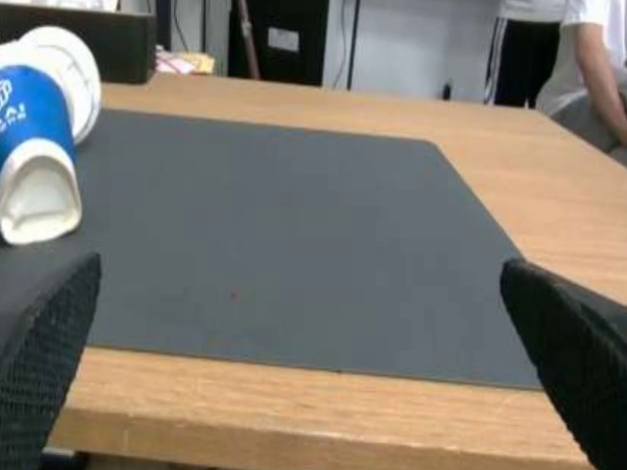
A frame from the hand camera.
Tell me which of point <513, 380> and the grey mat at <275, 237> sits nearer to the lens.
point <513, 380>
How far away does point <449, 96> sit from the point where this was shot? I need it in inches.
119.3 in
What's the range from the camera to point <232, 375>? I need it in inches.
9.3 in
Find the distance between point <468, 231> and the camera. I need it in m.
0.395 m
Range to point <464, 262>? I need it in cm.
35.4 cm
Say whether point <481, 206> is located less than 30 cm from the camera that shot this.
no
